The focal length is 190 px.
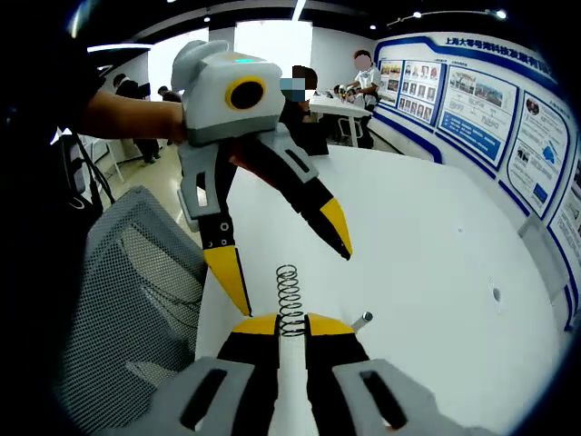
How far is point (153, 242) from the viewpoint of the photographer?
207mm

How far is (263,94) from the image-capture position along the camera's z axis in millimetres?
108

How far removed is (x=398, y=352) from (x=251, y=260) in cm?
26.1

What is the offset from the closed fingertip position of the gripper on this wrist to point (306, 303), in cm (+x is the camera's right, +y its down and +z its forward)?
(1.3, 4.6, 11.9)

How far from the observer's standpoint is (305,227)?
355mm

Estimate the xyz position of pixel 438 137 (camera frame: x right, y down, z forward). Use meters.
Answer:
(2.045, -1.236, 1.943)

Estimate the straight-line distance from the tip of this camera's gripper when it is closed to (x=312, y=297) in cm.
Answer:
13.4

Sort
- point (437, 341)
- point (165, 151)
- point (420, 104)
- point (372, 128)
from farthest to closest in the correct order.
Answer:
point (372, 128) > point (165, 151) > point (420, 104) > point (437, 341)

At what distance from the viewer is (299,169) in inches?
5.80

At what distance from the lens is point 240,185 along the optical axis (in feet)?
1.48

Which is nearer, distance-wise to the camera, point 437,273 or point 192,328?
point 192,328

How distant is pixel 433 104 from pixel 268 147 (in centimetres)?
316.0

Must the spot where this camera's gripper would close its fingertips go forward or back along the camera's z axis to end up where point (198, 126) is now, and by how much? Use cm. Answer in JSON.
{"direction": "back", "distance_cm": 2.1}

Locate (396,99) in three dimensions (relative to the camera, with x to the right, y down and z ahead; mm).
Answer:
(1957, -2397, 2708)

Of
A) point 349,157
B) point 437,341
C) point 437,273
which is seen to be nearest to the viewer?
point 437,341

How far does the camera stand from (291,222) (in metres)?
0.36

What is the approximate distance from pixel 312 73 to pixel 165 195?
1796 mm

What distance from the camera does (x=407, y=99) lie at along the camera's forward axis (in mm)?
2399

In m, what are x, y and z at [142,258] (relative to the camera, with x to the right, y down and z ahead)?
(-0.195, 0.044, 0.187)

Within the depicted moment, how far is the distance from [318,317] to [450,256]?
388mm

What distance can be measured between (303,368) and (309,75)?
1258mm

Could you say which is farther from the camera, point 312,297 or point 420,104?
point 420,104

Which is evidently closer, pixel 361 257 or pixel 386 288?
pixel 386 288

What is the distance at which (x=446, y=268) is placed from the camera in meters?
0.29

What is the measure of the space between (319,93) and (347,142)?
1.59m

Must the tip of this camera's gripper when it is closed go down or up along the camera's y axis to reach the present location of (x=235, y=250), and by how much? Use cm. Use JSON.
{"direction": "up", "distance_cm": 4.5}

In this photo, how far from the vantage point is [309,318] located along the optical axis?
4.19 inches
